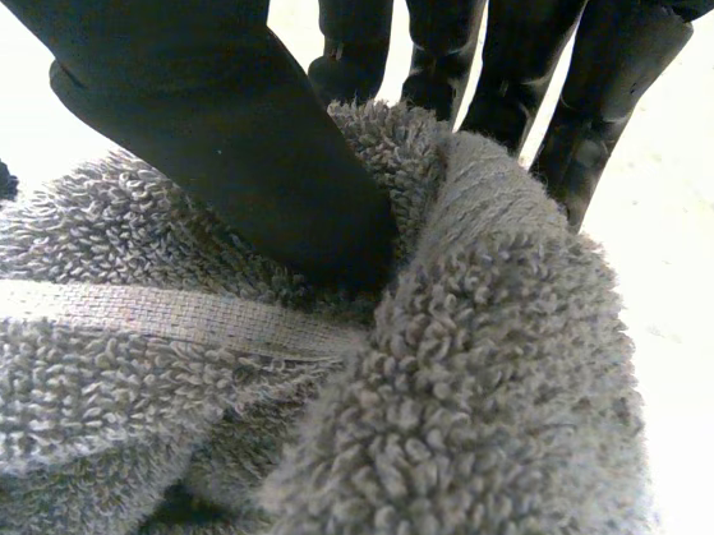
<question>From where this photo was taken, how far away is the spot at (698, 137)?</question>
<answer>537 millimetres</answer>
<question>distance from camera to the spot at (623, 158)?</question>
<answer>574 millimetres</answer>
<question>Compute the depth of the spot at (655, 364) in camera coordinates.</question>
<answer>524 millimetres</answer>
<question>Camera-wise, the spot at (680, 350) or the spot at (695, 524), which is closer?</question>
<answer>The spot at (695, 524)</answer>
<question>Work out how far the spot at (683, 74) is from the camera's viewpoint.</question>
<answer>532 millimetres</answer>
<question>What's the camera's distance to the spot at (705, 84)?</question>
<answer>525 millimetres</answer>
